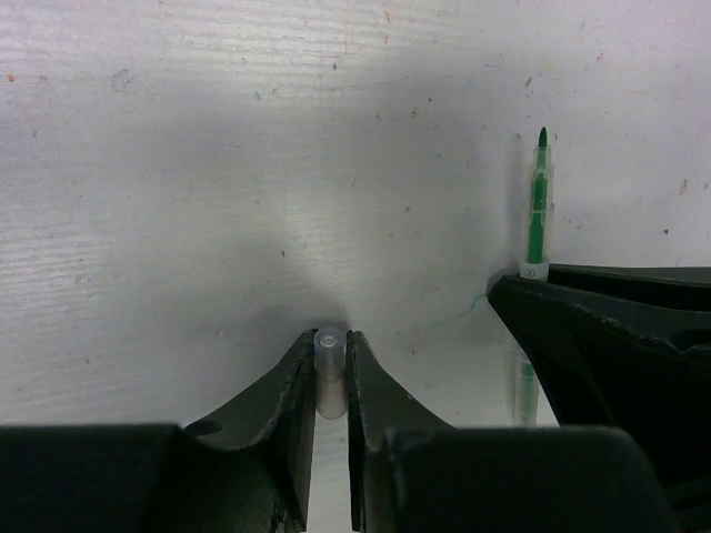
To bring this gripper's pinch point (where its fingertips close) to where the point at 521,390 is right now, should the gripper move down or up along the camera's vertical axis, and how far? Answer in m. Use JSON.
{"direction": "down", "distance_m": 0.030}

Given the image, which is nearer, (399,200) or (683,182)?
(399,200)

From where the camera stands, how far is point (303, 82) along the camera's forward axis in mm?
123

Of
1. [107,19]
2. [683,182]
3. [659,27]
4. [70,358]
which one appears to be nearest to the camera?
[107,19]

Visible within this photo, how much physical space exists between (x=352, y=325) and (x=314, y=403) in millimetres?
33

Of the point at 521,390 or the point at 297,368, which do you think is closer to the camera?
the point at 297,368

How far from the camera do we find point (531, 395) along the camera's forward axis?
0.20 m

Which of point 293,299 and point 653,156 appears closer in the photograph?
point 293,299

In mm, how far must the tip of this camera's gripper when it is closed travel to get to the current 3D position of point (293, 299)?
21

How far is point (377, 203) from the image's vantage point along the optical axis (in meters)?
0.14

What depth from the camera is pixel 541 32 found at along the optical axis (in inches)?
5.63

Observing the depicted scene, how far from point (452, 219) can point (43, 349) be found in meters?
0.13

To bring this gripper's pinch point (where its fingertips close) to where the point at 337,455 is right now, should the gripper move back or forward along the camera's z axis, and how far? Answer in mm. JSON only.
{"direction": "forward", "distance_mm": 24}

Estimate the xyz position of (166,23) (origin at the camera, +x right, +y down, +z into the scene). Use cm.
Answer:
(-4.9, -6.2, 10.7)

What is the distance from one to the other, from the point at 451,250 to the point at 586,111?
2.84 inches

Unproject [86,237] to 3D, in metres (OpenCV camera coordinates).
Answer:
(-0.075, -0.009, 0.116)

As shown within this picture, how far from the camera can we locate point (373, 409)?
0.09m

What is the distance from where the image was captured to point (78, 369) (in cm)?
12.7

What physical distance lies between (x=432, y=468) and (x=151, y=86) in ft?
0.38

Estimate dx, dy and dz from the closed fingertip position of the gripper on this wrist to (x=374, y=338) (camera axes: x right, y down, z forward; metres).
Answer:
(0.013, 0.001, 0.012)

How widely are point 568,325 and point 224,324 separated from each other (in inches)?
4.21

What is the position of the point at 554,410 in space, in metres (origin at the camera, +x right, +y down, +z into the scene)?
(0.065, 0.047, 0.145)

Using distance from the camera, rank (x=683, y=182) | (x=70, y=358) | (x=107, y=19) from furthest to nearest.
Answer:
1. (x=683, y=182)
2. (x=70, y=358)
3. (x=107, y=19)

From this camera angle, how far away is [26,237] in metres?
0.11

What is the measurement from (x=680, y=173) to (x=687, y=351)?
0.13 m

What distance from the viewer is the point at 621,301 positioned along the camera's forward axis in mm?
120

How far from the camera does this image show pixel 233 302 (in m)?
0.14
